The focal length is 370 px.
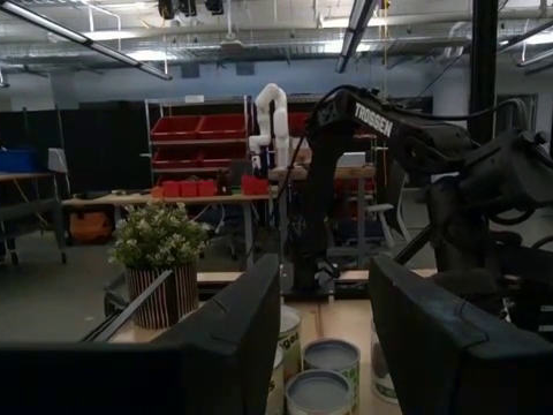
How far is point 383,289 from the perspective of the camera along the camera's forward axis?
9.2 cm

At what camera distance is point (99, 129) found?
443.6 centimetres

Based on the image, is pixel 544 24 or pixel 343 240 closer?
pixel 343 240

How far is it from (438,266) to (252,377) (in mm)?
365

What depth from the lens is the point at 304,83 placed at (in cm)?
520.2

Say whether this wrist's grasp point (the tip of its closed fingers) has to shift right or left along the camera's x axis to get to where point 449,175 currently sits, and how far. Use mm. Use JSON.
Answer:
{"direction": "right", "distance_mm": 175}

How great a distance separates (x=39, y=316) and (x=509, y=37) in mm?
5536

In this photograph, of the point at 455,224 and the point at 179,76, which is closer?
the point at 455,224

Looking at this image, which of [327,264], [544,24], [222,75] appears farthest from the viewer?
[222,75]

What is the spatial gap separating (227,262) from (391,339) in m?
3.391

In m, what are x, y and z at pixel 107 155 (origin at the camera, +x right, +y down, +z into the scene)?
(-1.945, -0.605, 4.424)

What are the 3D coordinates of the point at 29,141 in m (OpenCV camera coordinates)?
(-2.950, -0.791, 4.615)

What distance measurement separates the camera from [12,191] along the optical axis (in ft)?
12.037

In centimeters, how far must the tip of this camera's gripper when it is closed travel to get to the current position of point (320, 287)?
72.6

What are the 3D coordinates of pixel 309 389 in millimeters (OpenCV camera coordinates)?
(33, 181, 368)

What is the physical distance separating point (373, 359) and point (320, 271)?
40.8 centimetres

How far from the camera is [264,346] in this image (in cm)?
7.8

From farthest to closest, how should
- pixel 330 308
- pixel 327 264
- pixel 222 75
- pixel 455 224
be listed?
pixel 222 75, pixel 327 264, pixel 330 308, pixel 455 224

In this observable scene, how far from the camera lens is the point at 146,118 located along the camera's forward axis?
4392mm

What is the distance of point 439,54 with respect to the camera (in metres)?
4.961

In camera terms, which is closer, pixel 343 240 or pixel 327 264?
pixel 327 264

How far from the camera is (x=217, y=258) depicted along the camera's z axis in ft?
11.440

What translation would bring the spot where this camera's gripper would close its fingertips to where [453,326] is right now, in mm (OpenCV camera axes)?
(14, 1, -45)

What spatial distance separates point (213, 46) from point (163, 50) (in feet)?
2.131

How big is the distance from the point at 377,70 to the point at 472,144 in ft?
16.854

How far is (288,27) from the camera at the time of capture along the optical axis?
4452 mm

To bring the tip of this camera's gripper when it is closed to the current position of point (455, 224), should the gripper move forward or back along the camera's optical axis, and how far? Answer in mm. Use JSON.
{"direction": "forward", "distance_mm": 274}
